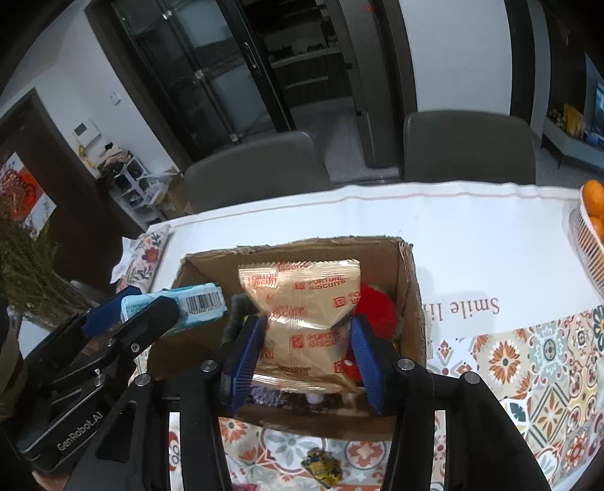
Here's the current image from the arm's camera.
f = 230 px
Question: How far into the scene is the spot at pixel [435, 145], counting from the camera? Tell me briefly.
Answer: Somewhere near 37.6 centimeters.

Question: How far from the camera would you say the spot at pixel [441, 357] is? Tell me briefly.
Answer: It's roughly 23.2 centimeters from the lens.

Question: The spot at pixel [313, 98] and the spot at pixel [353, 287]: which one is nearer to the camera? Tell me briefly.
Answer: The nearer one is the spot at pixel [353, 287].

Question: am i right that the spot at pixel [216, 261] is further from camera than the spot at pixel [382, 195]
Answer: Nope

Question: Give an estimate of the distance between the spot at pixel [216, 261] and the spot at pixel [382, 195]. Tell me briefly.
Answer: ~31.7 centimeters

Question: How far off is the spot at pixel [470, 96] from whoever took this picture? Tell me briefly.
Answer: Somewhere near 72.1 centimeters.

Question: Please give distance of the spot at pixel [470, 96] from the spot at pixel [353, 287]. Tell me briefly.
Answer: Estimated: 130.4 centimeters.

